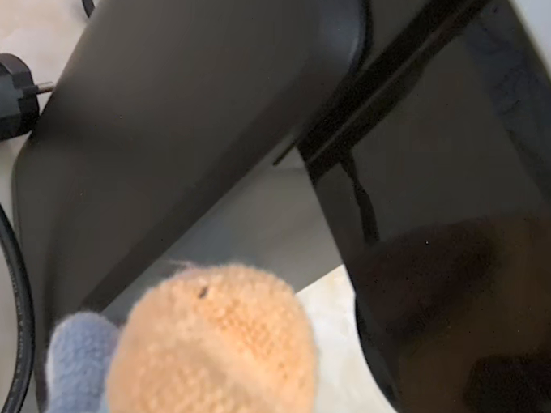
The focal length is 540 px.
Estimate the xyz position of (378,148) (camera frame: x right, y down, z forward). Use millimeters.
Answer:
(19, -11, 111)

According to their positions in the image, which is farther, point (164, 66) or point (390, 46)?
point (164, 66)

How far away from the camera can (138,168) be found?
14.9cm

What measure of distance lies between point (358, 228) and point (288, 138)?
2.3cm

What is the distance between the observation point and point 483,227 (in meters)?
0.098

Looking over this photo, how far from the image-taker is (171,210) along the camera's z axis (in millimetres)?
135

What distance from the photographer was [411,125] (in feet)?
0.344

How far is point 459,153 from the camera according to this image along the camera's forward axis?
0.099 metres

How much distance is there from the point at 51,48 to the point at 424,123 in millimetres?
251

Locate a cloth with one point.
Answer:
[210, 409]

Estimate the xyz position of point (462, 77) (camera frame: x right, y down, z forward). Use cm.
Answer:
(3.0, -2.0, 9.5)

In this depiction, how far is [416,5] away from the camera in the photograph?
0.306ft

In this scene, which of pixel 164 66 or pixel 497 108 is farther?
pixel 164 66

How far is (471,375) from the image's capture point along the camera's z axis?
0.105 metres

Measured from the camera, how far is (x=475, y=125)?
0.313 ft

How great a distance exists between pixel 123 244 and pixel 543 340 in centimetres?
10.6

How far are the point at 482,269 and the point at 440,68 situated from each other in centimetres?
3.3

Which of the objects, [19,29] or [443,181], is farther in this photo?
[19,29]
